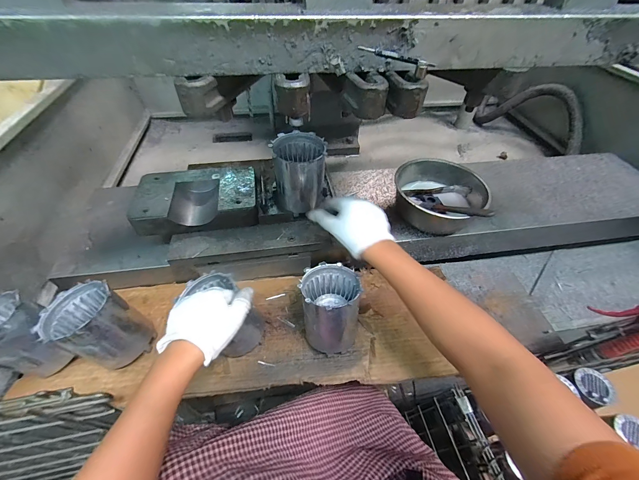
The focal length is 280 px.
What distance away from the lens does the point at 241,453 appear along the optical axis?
0.364 metres

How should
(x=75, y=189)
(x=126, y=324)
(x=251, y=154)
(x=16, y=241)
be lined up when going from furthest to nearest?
(x=251, y=154)
(x=75, y=189)
(x=16, y=241)
(x=126, y=324)

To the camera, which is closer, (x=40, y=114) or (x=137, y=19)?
(x=137, y=19)

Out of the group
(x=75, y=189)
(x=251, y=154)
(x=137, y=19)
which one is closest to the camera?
(x=137, y=19)

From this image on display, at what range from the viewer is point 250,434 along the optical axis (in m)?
0.394

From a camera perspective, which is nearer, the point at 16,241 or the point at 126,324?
the point at 126,324

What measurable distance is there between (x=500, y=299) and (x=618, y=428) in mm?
468

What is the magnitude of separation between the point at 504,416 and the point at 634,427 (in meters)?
0.671

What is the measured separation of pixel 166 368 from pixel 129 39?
30.2cm

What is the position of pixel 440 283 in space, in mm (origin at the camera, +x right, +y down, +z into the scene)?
(161, 58, 375)

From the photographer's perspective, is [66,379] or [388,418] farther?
[388,418]

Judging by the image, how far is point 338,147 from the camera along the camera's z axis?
3.258ft

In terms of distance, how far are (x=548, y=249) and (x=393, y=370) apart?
0.587 meters

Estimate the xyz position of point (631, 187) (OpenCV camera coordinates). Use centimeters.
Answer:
(76.8, -12.9, 69.2)

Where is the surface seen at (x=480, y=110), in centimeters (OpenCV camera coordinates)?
(66.1, -52.9, 115.1)

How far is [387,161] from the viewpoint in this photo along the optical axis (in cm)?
96.2

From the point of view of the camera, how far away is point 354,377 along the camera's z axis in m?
0.447

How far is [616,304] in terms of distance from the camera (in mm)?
600

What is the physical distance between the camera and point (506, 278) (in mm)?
579

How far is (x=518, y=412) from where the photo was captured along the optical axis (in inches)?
10.92

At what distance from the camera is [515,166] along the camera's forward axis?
732 mm

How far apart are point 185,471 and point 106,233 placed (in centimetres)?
45.8

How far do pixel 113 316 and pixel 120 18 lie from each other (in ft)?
1.217
